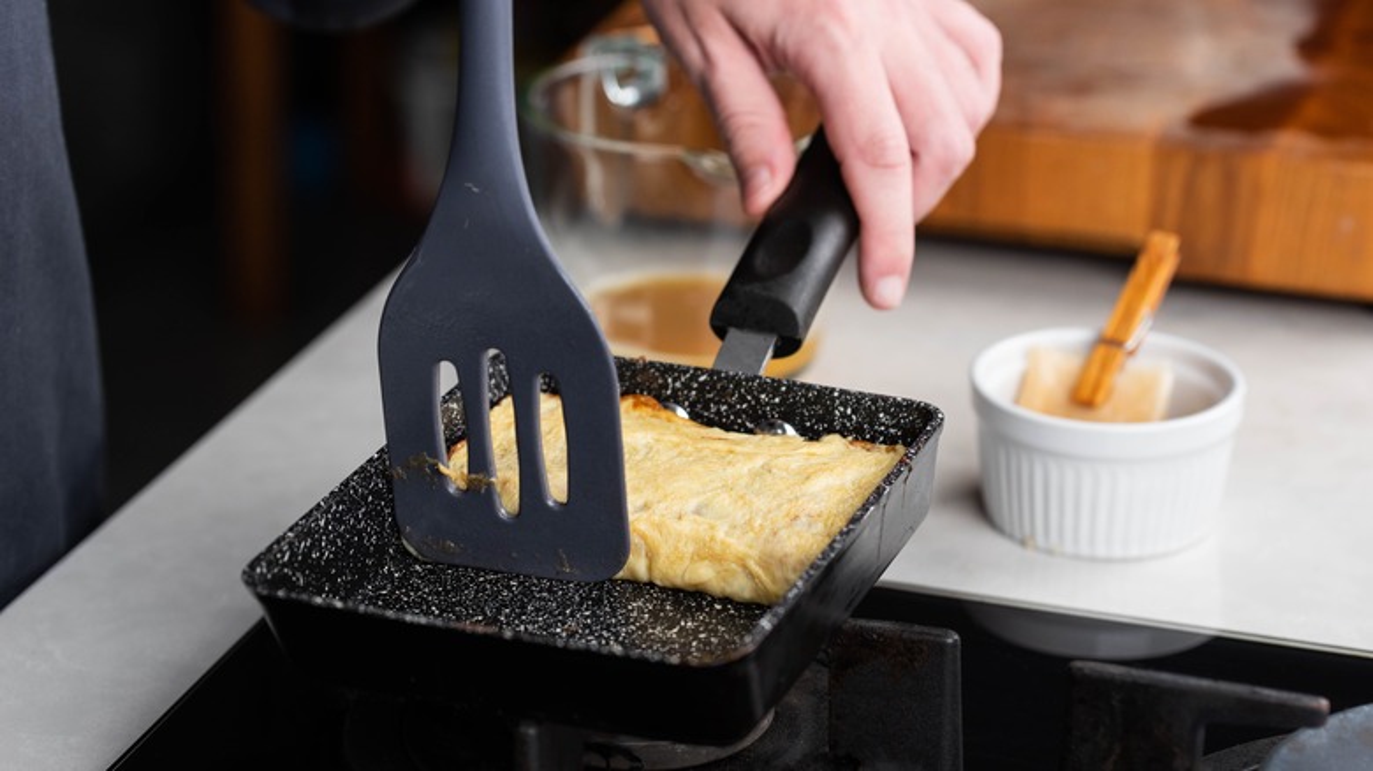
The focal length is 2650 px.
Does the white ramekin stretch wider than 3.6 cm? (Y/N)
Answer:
Y
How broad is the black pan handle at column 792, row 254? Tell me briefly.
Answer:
roughly 2.9 cm
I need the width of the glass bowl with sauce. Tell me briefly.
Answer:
That'd be about 13.3 cm.
